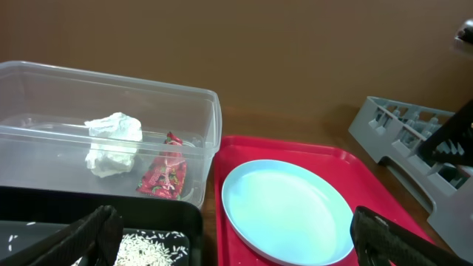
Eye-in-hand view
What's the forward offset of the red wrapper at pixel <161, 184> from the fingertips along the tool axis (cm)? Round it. 19 centimetres
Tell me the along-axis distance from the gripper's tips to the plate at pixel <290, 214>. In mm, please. 181 millimetres
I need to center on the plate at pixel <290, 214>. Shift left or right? Right
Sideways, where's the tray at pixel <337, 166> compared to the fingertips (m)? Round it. Right: 0.20 metres
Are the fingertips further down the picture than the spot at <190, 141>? Yes
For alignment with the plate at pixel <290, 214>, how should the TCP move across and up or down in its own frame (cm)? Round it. Right: 7 centimetres, down: 18 centimetres
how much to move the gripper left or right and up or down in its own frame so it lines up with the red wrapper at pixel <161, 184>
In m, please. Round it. Left: 0.10 metres, down: 0.13 metres
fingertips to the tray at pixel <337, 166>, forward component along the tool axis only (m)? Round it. 0.33 metres
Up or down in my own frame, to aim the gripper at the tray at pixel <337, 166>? Down
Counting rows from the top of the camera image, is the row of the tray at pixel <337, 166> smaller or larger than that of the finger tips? Smaller
